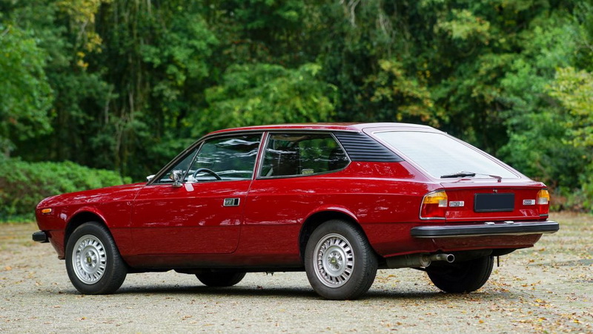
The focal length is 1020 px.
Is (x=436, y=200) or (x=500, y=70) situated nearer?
(x=436, y=200)

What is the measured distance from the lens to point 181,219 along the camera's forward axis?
34.3ft

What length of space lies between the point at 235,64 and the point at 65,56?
31.0ft

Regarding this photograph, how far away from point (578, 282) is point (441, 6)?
36.0 m

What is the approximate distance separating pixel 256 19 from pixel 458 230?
40.0 metres

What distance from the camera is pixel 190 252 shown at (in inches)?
411

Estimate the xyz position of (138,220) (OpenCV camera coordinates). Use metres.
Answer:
(-1.67, 0.57, 10.80)

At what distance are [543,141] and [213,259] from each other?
28.5 m

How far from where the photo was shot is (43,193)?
32875 mm

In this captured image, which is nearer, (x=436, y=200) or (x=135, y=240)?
(x=436, y=200)

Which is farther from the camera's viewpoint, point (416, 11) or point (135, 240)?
point (416, 11)

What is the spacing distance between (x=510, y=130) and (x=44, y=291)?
32.3 meters

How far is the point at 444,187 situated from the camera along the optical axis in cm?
879

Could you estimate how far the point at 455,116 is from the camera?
4822 cm

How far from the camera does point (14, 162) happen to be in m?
33.5

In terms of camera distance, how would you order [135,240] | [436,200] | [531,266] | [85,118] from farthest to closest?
[85,118]
[531,266]
[135,240]
[436,200]

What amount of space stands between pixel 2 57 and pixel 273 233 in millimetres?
23800

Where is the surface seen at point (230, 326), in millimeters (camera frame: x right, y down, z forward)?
(-501, 1220, 7766)

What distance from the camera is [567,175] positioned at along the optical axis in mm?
35781

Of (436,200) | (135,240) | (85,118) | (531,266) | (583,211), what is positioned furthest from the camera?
(85,118)

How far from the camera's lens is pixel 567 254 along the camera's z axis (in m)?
15.6

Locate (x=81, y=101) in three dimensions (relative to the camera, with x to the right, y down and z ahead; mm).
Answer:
(-9457, -2891, 44812)

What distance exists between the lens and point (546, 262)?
46.3ft
